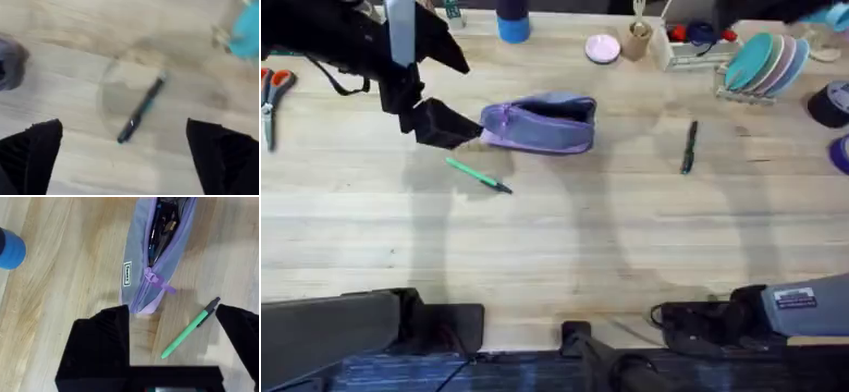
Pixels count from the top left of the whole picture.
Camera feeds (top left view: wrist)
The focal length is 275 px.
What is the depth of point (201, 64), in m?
0.45
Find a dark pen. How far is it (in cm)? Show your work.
Pixel: (141, 109)
Endpoints: (120, 143), (166, 71)
Span in pixels = √((166 - 120)² + (143 - 71)²) = 85 px
Actual span ≈ 14.2 cm
Depth = focal length · actual span / span in pixels = 275 · 14.2 / 85 = 45.9 cm
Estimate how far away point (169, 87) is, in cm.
45.8
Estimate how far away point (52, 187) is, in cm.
48.6
